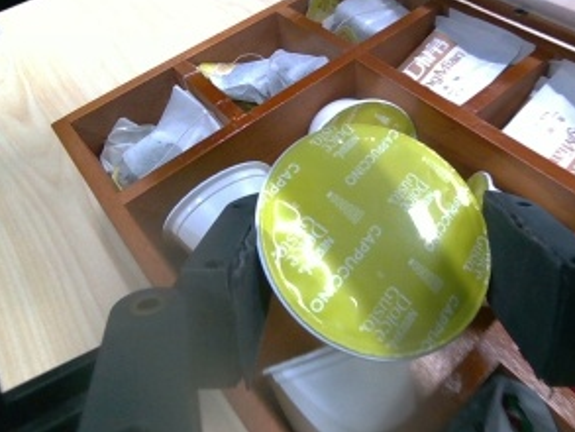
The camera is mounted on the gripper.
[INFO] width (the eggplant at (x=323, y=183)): not in the image
